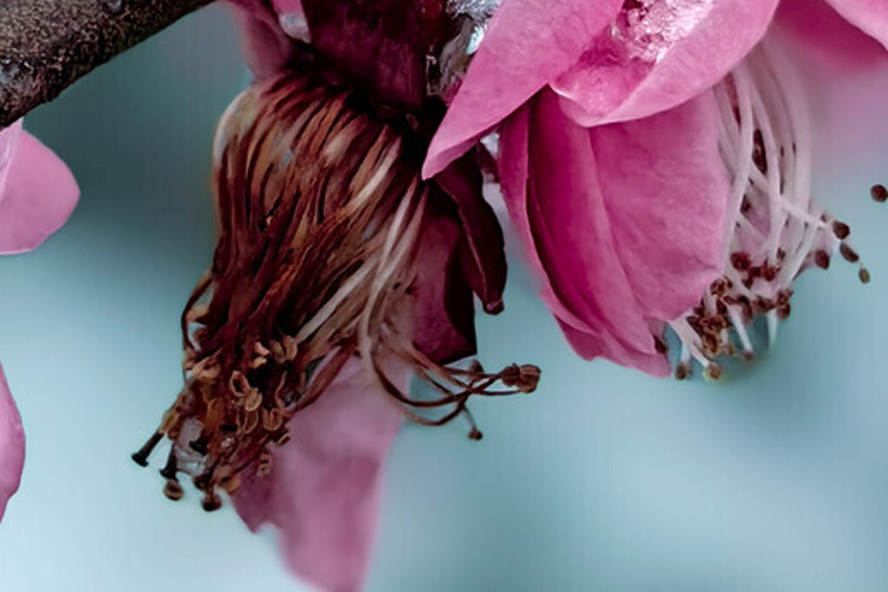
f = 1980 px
The estimate for the length of the stamen at column 759, row 219 is 13 mm.
The pink blossom at column 728, row 40 lies at roughly 64 mm from the camera.
